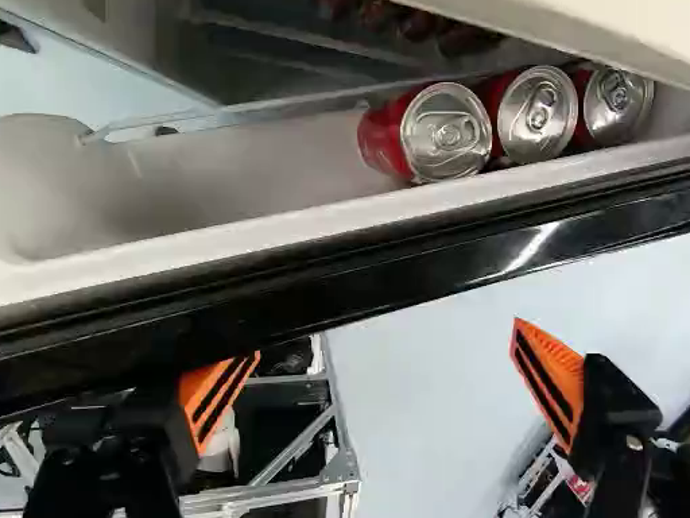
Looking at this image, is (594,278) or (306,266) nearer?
(306,266)

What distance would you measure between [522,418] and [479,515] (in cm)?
60.8

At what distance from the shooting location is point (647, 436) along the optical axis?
9.8cm

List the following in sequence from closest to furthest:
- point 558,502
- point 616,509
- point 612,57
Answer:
point 616,509 < point 612,57 < point 558,502

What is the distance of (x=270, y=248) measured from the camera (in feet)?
0.445

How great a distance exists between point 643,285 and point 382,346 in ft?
3.782

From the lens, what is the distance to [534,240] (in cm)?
14.6

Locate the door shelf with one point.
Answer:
[194, 182]

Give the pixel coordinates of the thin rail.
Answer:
(212, 118)

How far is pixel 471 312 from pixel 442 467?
75.4 cm

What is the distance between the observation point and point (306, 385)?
0.715m

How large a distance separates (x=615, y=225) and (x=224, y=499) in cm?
56.2

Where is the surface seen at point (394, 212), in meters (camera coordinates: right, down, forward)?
(0.023, -0.021, 0.146)

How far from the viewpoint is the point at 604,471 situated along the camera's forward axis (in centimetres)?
8.8

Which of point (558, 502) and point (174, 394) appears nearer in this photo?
point (174, 394)

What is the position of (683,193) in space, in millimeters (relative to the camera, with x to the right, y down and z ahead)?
(185, -36, 154)

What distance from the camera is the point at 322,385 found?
2.357 ft

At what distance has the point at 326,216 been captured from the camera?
144mm

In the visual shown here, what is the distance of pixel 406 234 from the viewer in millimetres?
144
